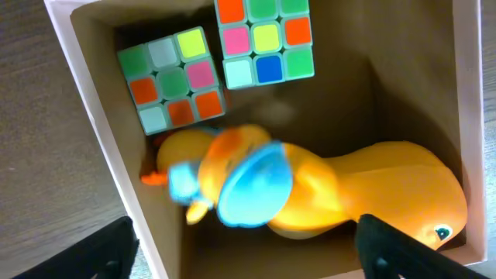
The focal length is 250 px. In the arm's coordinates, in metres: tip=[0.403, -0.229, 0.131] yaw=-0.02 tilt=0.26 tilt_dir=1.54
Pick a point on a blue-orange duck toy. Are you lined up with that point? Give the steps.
Blue-orange duck toy: pixel (245, 174)
Where the gripper would land: (247, 185)
Gap right in the picture ≈ -0.001 m
Gap up in the picture ≈ 0.006 m
Picture right, in the arm's axes = (cos(yaw), sin(yaw)) = (cos(-0.02), sin(-0.02)) = (1.000, -0.020)
Picture up, in the arm's axes = (-sin(yaw), cos(yaw)) = (0.020, 1.000)
Move = gap right * picture right + gap up * picture up = -0.001 * (1.000, -0.020) + 0.006 * (0.020, 1.000) = (-0.001, 0.006) m
Target = tip + move = (0.403, -0.229) + (-0.001, 0.006) = (0.402, -0.223) m
Length of the move = sqrt((-0.001)^2 + 0.006^2) = 0.006 m
Lined up (within 0.02 m)? 0.006 < 0.02, so yes
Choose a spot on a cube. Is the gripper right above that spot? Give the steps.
Cube: pixel (173, 85)
Where the gripper would land: (247, 185)
Gap right in the picture ≈ -0.048 m
Gap up in the picture ≈ 0.054 m
Picture right, in the arm's axes = (cos(yaw), sin(yaw)) = (cos(-0.02), sin(-0.02)) = (1.000, -0.020)
Picture up, in the arm's axes = (-sin(yaw), cos(yaw)) = (0.020, 1.000)
Move = gap right * picture right + gap up * picture up = -0.048 * (1.000, -0.020) + 0.054 * (0.020, 1.000) = (-0.047, 0.055) m
Target = tip + move = (0.403, -0.229) + (-0.047, 0.055) = (0.356, -0.174) m
Length of the move = sqrt((-0.047)^2 + 0.055^2) = 0.072 m
Lined up (within 0.02 m)? 0.072 >= 0.02, so no
